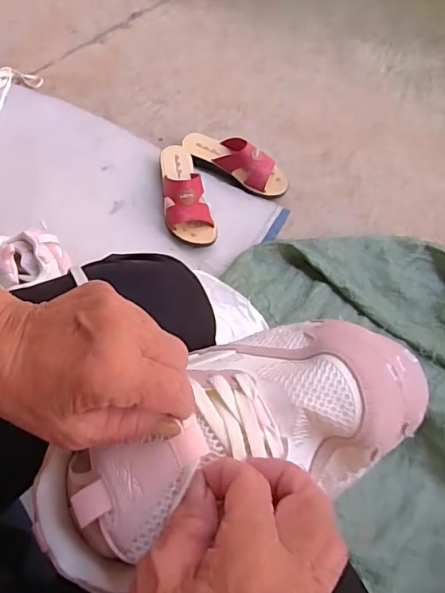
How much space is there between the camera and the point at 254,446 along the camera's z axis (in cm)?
28.4

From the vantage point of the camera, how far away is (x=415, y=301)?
923 mm

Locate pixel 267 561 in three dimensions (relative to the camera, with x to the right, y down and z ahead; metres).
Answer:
(0.014, 0.102, 0.215)

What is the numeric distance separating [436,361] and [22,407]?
2.610 ft

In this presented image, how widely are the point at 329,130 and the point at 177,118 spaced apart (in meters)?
0.337

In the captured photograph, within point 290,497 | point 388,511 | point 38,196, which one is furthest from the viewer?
point 38,196

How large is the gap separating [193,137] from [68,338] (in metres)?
0.833

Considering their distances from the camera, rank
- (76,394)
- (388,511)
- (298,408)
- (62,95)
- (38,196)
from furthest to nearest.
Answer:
(62,95) > (38,196) > (388,511) > (298,408) > (76,394)

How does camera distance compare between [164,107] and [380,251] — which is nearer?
[380,251]

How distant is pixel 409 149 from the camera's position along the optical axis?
1133 millimetres

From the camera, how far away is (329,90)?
1.154 meters

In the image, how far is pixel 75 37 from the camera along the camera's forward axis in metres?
1.151

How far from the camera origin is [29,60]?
1.080 metres

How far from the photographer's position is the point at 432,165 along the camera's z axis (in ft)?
3.717

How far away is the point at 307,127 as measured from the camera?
3.599ft

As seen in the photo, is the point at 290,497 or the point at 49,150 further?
the point at 49,150

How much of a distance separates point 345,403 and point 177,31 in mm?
1169

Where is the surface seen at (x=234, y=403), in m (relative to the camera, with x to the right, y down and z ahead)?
(0.003, 0.057, 0.290)

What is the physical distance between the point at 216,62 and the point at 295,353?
1.008 meters

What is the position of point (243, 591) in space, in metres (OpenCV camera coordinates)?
(0.005, 0.109, 0.207)

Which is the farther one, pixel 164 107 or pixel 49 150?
pixel 164 107

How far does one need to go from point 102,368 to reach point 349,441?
0.156m

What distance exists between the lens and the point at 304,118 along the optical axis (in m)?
1.106
